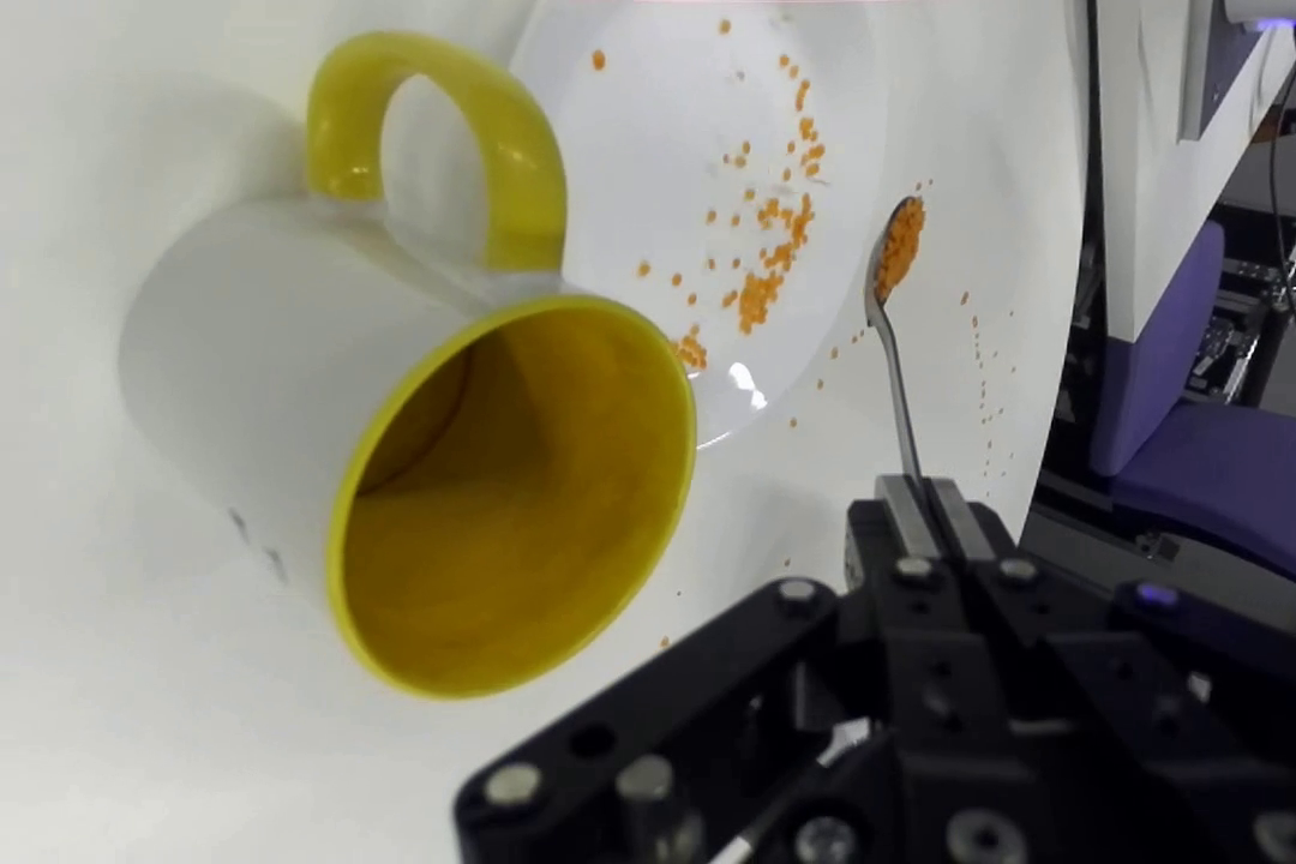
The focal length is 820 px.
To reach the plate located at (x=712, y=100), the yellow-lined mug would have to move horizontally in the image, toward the right.
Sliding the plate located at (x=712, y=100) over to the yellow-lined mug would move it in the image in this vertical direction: down.
